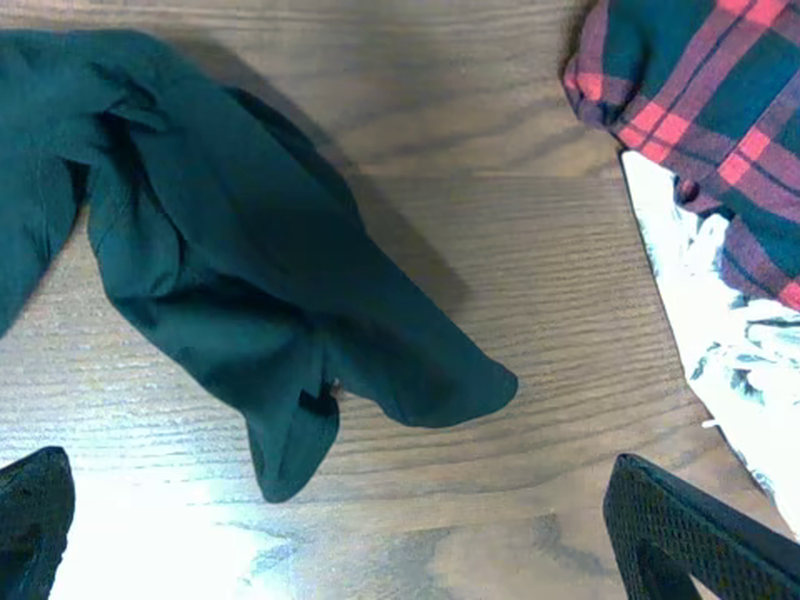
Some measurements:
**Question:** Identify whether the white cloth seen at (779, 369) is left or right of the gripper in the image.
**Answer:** Right.

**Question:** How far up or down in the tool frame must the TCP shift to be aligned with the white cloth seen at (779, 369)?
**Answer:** Down: 69 millimetres.

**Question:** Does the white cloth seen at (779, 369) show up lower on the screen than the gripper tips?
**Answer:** No.

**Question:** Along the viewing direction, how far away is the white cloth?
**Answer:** Around 260 millimetres.

